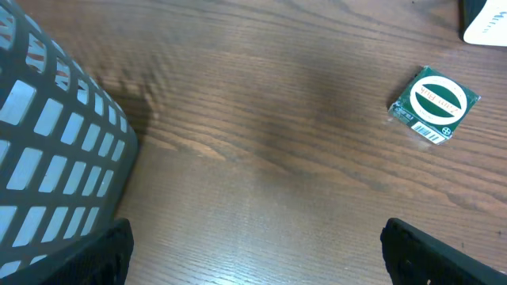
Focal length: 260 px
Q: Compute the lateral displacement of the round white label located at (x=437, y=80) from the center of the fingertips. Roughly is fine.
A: Right: 201 mm.
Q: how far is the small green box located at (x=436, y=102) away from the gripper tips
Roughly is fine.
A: 276 mm.
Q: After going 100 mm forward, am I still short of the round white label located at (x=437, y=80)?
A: Yep.
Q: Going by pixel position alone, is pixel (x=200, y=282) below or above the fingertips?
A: Below.
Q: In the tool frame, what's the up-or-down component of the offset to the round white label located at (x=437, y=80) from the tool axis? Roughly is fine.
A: Up: 11 mm.
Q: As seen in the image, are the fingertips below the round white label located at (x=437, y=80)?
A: Yep.
